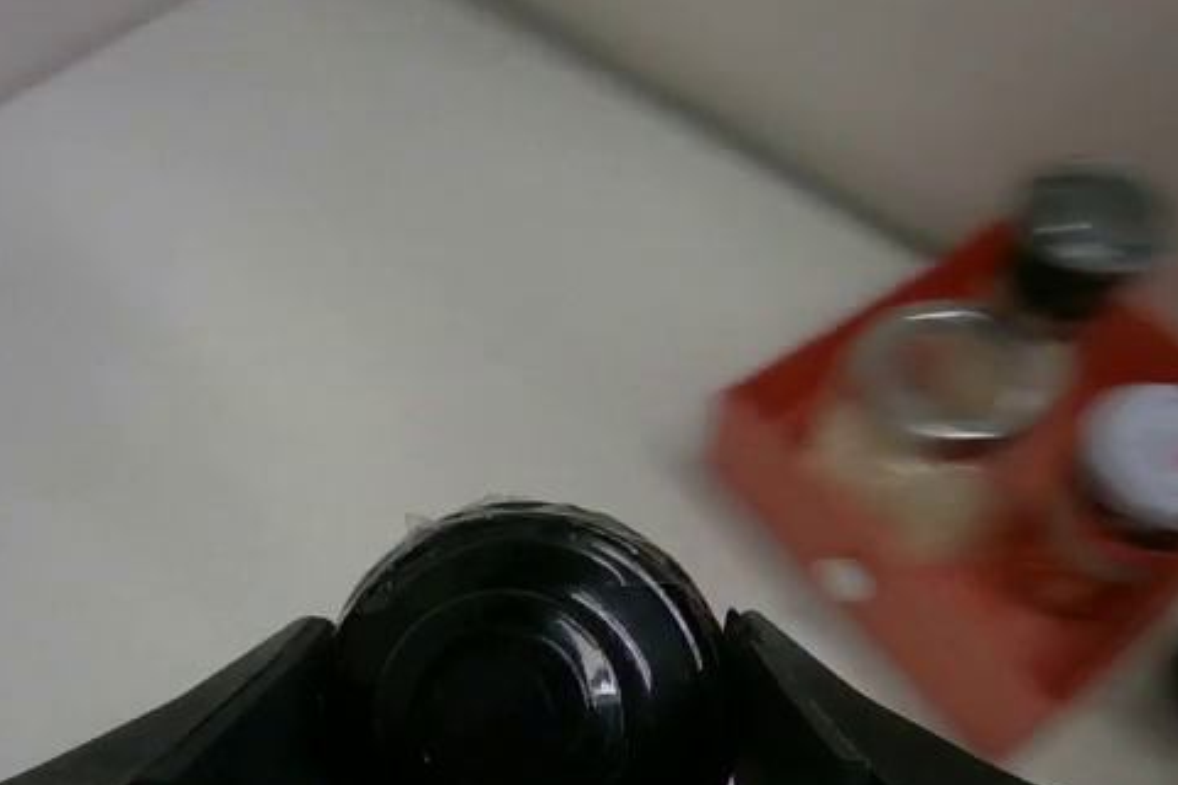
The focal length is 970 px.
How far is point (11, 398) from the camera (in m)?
0.49
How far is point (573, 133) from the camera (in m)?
0.58
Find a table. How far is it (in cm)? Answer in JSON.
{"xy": [148, 283], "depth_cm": 52.2}
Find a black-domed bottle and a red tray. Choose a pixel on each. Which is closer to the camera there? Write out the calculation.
Black-domed bottle: at (528, 705), depth ~ 12.6 cm
Red tray: at (931, 663), depth ~ 39.3 cm
Comparison: 12.6 < 39.3
Closer to the camera: black-domed bottle
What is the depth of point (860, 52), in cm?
51.1
